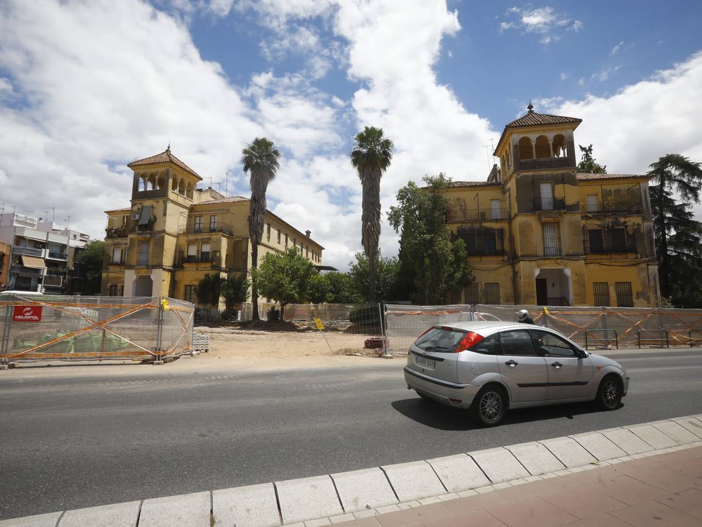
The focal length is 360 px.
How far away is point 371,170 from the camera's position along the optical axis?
92.3 feet

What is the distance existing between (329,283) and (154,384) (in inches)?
1052

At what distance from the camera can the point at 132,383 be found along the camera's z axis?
26.7 feet

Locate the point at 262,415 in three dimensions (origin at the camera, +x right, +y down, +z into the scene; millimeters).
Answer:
(-1389, 2386, 5662)

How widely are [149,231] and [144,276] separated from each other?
15.3 ft

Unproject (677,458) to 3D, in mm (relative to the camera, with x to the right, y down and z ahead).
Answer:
(3676, 2200, 4224)

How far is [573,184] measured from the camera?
30483mm

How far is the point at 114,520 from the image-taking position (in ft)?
8.76

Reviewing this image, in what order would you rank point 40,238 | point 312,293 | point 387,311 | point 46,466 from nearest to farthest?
point 46,466, point 387,311, point 312,293, point 40,238

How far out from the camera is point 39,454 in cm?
402

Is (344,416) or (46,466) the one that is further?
(344,416)

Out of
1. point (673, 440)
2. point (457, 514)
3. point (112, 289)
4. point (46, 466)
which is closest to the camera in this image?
point (457, 514)

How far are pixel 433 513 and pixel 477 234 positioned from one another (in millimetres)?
31617

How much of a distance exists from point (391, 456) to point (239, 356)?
449 inches

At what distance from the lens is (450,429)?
5161mm

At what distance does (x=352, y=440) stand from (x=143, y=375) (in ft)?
23.4

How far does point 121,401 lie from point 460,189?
1257 inches

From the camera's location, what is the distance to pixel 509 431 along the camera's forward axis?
511 cm

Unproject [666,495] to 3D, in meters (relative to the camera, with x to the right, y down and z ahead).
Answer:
(2.84, 2.09, 3.38)

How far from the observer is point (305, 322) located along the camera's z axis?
1232 inches

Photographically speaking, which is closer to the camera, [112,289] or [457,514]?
[457,514]

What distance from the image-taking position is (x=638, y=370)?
10.7m

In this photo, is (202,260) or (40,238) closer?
(202,260)
